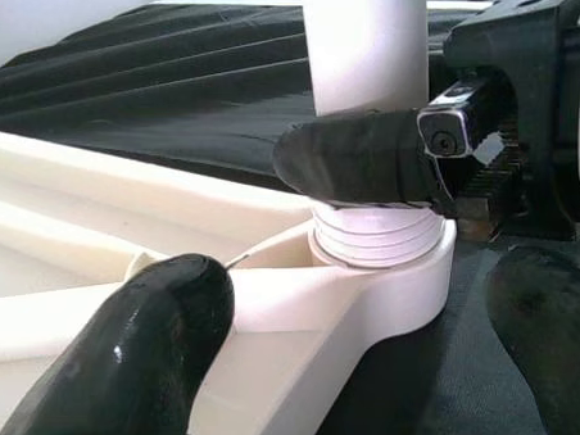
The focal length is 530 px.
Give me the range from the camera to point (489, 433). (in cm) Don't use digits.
Seventeen centimetres.
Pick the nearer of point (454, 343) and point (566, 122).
Point (566, 122).
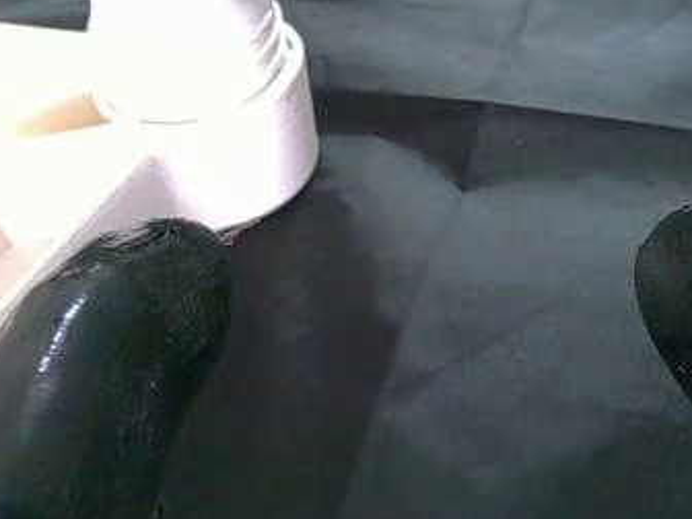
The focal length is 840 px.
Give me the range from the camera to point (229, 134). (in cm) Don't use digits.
Twenty-one centimetres.
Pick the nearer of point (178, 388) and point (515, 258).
Point (178, 388).
